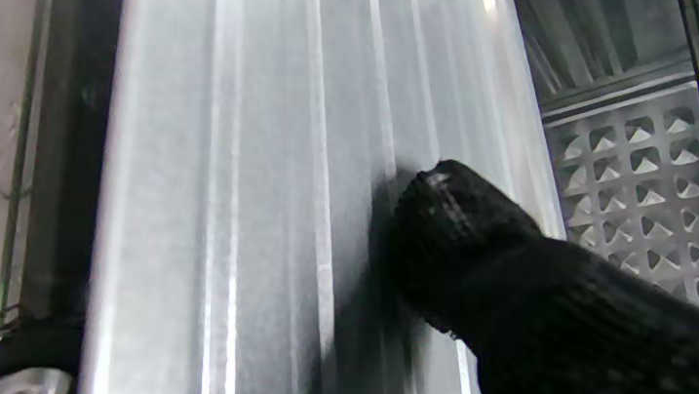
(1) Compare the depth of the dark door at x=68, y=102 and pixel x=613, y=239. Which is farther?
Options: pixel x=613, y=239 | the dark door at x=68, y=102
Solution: pixel x=613, y=239
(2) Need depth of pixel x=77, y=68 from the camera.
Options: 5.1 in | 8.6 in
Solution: 5.1 in
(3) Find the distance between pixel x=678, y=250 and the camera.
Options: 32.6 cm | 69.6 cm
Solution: 32.6 cm
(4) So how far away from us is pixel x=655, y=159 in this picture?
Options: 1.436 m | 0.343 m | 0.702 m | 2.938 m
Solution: 0.343 m
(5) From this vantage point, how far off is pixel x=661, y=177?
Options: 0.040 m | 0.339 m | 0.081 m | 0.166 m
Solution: 0.339 m
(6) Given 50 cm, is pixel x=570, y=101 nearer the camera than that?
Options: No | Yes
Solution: Yes
